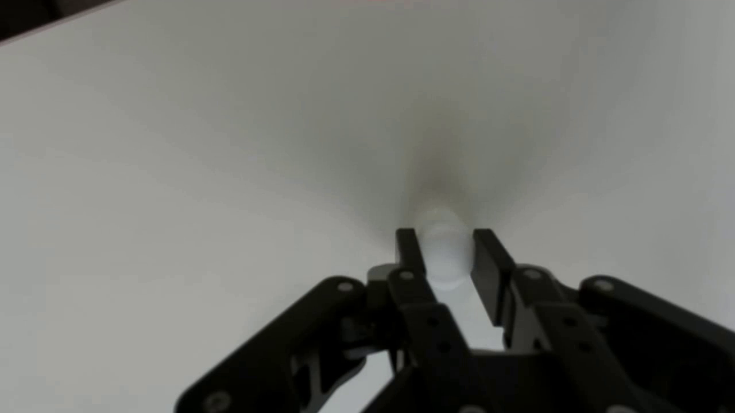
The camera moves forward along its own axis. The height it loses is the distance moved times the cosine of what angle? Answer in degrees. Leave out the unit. 11
